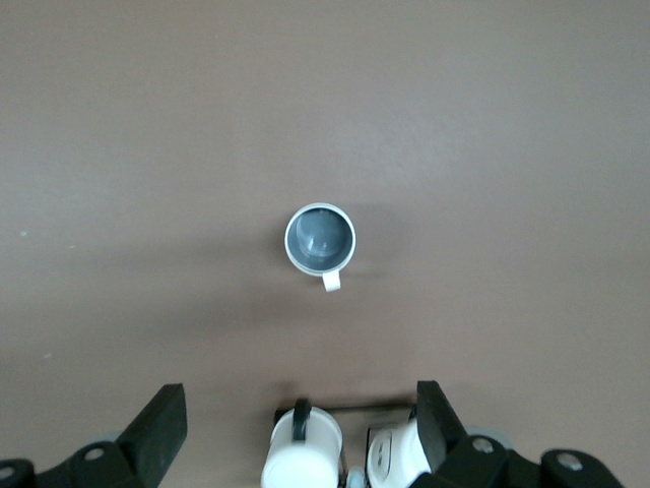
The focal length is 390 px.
> 0.7 m: is the spot at (107, 45) farther than that from the camera? (Y/N)
N
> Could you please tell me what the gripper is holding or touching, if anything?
Nothing; it is empty.
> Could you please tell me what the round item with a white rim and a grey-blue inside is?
It is a mug, seen from above with its handle pointing towards the bottom of the photo.
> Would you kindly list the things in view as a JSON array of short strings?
["white mug with grey-blue inside", "beige flat surface", "black gripper fingers", "white rounded object with a dark strip on top", "white rounded object beside a black gripper finger"]
